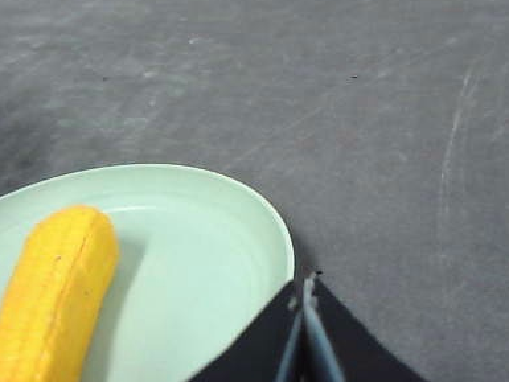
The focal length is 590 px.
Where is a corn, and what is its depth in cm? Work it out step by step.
Location: (39, 336)
Edges: (1, 304), (90, 334)
Size in the image = √((90 - 1)² + (334 - 304)²) = 94 px
Real size ≈ 3.9 cm
Depth = focal length × real size / size in the image = 590 × 3.9 / 94 = 24.5 cm
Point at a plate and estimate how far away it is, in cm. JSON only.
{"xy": [206, 250], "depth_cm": 32.7}
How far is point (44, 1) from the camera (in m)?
0.776
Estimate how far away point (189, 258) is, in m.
0.324
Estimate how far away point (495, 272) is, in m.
0.306
